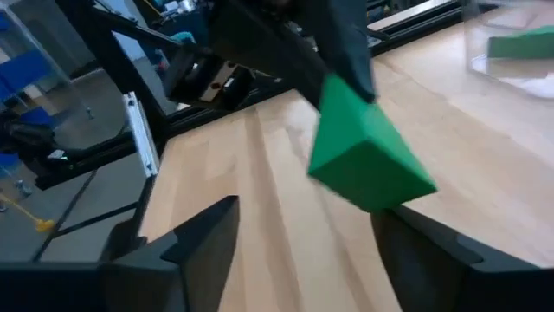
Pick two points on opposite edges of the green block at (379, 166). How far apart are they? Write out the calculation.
True size ≈ 3.8 cm
Opposite edges: (319, 122), (420, 196)
Size in the image = sqrt((420 - 319)^2 + (196 - 122)^2) = 125 px
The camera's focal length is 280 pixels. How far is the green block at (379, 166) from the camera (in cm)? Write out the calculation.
Depth = focal length * true size / size in the image = 280 * 3.8 / 125 = 8.5 cm
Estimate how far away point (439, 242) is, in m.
0.07
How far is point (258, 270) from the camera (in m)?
0.25
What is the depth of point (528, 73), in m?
0.33
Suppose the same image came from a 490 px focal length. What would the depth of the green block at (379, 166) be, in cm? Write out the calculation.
Depth = focal length * true size / size in the image = 490 * 3.8 / 125 = 14.9 cm
